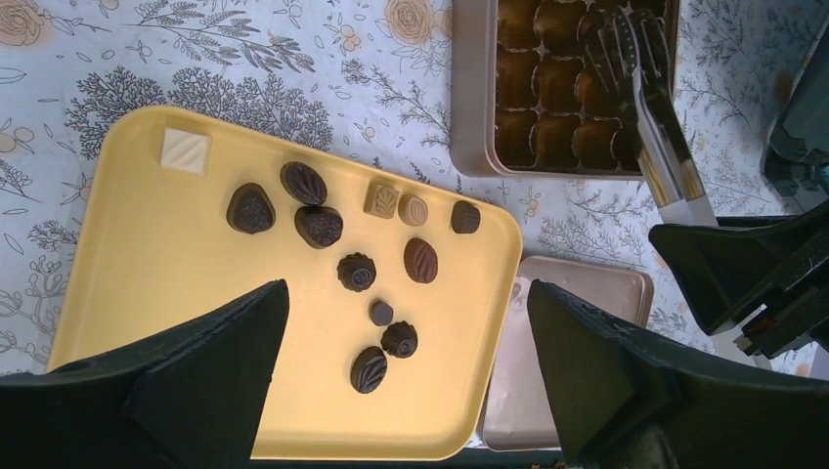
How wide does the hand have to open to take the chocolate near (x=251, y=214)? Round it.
About 3 centimeters.
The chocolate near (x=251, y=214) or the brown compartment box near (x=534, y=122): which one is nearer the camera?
The chocolate.
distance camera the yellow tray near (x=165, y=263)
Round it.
About 27 centimeters.
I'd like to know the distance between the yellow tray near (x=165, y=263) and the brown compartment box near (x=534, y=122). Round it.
About 28 centimeters.
